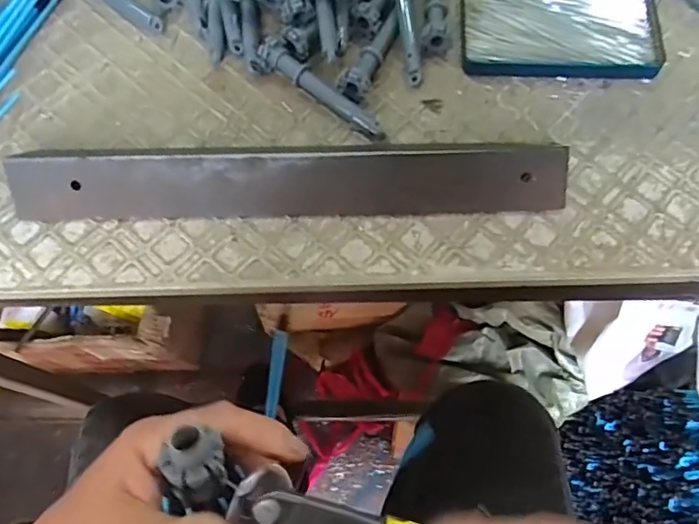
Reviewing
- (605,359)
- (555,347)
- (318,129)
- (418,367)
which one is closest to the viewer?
(318,129)

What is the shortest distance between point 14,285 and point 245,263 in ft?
0.426

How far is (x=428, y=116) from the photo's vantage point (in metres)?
0.346

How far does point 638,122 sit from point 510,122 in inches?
3.17

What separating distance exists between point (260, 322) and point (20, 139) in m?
0.749

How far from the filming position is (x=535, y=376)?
0.856m

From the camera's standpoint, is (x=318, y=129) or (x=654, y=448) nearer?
(x=318, y=129)

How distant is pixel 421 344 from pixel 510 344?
15.3 centimetres

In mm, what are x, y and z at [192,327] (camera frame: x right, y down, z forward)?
(-286, 121, 979)

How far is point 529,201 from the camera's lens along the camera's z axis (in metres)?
0.312

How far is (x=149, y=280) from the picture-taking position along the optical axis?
30.5cm

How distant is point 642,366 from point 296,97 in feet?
2.009

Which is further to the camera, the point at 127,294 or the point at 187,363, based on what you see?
the point at 187,363

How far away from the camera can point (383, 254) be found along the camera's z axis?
30.7 cm

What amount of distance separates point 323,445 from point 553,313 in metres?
0.481

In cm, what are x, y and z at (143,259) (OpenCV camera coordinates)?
(-11.7, -0.1, 31.1)

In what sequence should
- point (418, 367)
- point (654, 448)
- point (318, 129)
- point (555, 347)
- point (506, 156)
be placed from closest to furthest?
point (506, 156) < point (318, 129) < point (654, 448) < point (555, 347) < point (418, 367)

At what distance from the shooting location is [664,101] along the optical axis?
0.342 meters

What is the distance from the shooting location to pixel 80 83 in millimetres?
365

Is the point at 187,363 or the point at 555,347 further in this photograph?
the point at 187,363

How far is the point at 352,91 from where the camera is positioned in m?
0.346

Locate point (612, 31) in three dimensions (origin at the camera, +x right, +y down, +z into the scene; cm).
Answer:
(17.7, -15.4, 36.5)

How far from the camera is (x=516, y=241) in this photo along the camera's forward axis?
1.010ft
